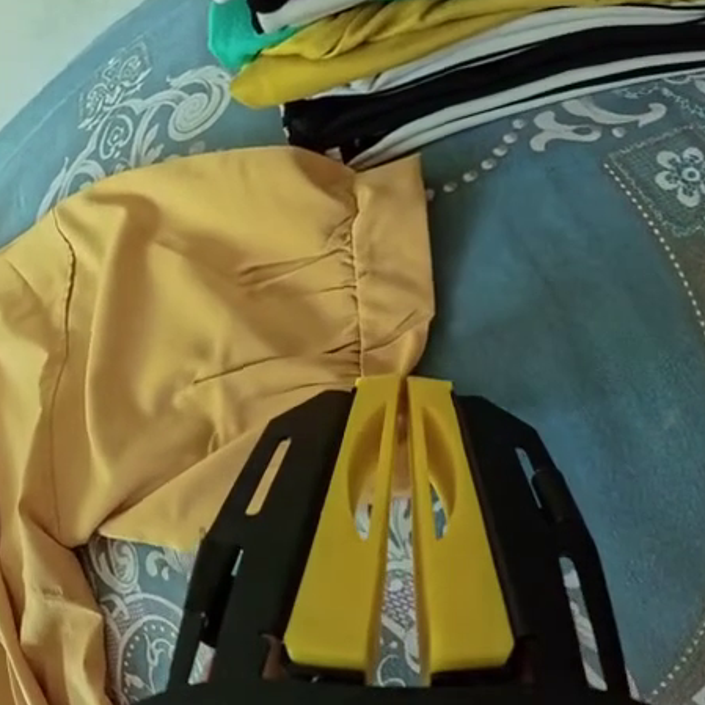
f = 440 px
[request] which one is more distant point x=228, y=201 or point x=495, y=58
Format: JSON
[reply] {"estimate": "point x=228, y=201"}
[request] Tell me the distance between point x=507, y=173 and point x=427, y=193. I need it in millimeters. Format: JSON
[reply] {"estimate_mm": 50}
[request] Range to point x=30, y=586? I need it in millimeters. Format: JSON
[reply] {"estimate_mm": 273}
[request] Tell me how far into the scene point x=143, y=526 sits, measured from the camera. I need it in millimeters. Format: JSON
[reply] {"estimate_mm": 257}
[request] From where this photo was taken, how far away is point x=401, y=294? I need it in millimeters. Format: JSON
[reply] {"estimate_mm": 232}
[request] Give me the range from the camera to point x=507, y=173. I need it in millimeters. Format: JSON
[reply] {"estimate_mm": 241}
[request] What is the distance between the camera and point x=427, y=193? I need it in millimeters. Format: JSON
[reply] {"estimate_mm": 255}
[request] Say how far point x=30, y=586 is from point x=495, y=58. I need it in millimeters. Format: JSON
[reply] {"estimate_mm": 509}
